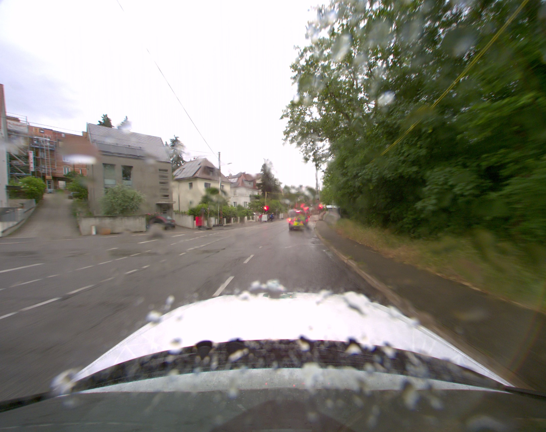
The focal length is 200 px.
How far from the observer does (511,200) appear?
160 inches

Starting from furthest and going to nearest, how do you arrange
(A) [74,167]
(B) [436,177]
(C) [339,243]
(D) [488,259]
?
1. (A) [74,167]
2. (C) [339,243]
3. (B) [436,177]
4. (D) [488,259]

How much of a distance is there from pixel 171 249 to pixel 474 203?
11.2m

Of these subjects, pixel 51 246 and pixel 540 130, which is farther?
pixel 51 246

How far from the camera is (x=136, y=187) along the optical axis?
24.5 meters

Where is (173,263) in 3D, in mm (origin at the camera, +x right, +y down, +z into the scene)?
(-3414, 1604, 6761)

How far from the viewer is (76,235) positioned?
15.7 m

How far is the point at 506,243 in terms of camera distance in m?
4.43

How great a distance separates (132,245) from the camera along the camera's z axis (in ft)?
34.9

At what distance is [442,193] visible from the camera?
5080 millimetres

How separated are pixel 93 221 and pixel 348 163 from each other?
1907cm

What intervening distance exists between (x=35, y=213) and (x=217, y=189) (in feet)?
78.3

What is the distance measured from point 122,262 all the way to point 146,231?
13486 mm

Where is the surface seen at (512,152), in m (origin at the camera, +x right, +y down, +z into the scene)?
(5.07, -1.33, 4.39)

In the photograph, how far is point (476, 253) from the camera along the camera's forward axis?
4.51 meters

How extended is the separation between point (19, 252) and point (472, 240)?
16.5m

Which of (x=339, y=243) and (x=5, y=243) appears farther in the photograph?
(x=5, y=243)

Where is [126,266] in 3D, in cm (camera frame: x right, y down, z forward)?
(-474, 161, 643)

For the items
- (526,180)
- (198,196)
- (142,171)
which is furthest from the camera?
(198,196)

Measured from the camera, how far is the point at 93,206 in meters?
23.3

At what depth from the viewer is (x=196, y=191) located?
3600cm

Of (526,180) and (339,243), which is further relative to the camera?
(339,243)

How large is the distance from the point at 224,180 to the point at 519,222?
4141 centimetres
